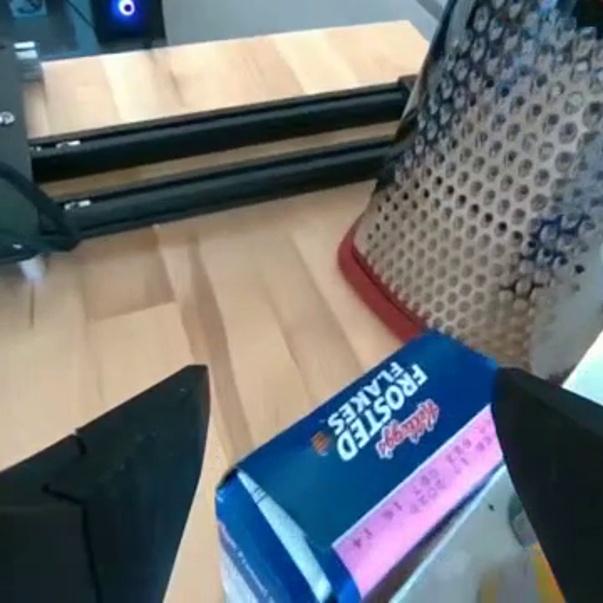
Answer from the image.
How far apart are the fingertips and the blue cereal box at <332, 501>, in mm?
~29 mm
